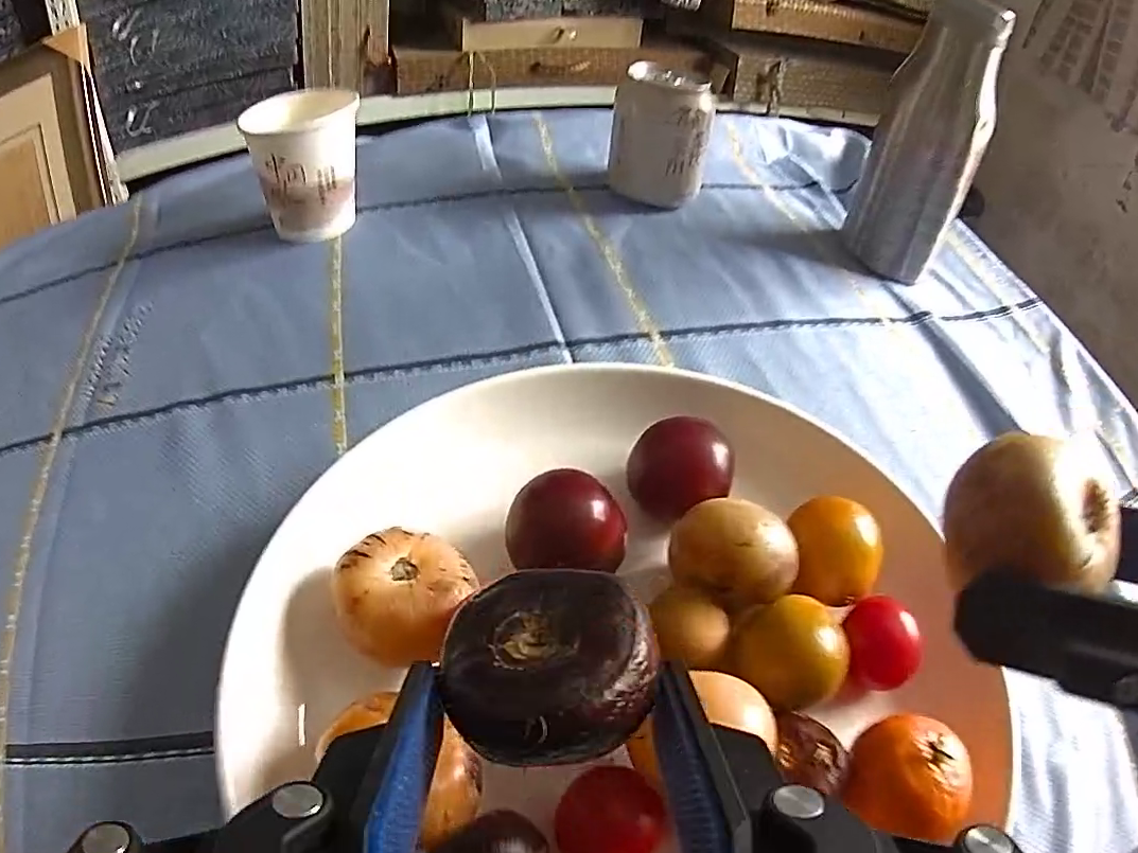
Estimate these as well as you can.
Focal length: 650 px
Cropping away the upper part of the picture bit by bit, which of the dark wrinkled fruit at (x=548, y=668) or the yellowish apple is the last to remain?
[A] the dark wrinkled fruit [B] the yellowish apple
A
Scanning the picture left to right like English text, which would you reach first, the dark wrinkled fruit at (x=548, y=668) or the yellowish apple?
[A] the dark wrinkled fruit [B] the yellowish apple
A
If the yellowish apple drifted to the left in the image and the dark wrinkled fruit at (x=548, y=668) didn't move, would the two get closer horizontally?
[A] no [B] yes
B
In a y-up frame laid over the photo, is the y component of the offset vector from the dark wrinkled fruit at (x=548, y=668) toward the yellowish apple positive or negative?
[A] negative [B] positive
B
